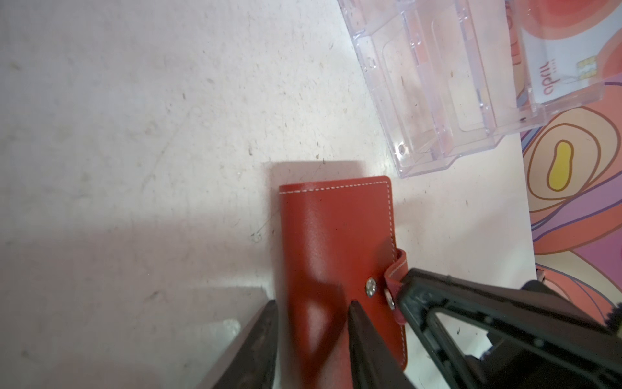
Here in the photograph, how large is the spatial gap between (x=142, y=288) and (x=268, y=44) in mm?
105

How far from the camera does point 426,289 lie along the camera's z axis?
95mm

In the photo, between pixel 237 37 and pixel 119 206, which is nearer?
pixel 119 206

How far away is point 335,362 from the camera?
95mm

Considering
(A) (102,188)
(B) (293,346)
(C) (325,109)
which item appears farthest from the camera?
(C) (325,109)

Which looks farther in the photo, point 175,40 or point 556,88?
point 556,88

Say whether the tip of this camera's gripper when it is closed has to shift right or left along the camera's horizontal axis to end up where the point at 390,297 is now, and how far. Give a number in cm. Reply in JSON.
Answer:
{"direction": "right", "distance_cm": 4.1}

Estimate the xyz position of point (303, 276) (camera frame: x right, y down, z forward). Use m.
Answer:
(-0.004, 0.033, 0.090)

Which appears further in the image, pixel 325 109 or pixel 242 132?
pixel 325 109

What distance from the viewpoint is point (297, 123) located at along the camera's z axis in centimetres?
11.0

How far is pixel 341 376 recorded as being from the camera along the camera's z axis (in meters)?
0.097

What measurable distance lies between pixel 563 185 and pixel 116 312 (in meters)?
0.686

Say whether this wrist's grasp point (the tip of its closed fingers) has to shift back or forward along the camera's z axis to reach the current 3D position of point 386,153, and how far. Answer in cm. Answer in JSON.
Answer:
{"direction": "forward", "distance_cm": 6.2}

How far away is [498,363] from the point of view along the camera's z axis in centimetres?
10.3

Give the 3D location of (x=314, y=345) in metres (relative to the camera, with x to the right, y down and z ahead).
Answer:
(0.001, 0.060, 0.090)

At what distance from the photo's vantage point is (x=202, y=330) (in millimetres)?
78

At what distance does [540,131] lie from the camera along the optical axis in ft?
1.503

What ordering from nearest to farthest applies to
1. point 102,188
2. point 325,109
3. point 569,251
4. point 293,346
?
point 102,188 < point 293,346 < point 325,109 < point 569,251

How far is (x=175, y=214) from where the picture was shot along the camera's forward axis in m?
0.076

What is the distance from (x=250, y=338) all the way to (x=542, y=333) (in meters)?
0.106

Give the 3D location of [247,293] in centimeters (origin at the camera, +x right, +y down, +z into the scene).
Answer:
(-2.7, 4.0, 9.0)

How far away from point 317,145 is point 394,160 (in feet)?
0.237

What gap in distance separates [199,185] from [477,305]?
4.69 inches

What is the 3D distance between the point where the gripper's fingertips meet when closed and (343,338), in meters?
0.020

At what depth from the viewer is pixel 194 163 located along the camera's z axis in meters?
0.080

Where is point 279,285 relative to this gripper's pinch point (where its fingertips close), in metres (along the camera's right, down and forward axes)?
(-0.015, -0.011, 0.005)

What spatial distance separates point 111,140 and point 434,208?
214 mm
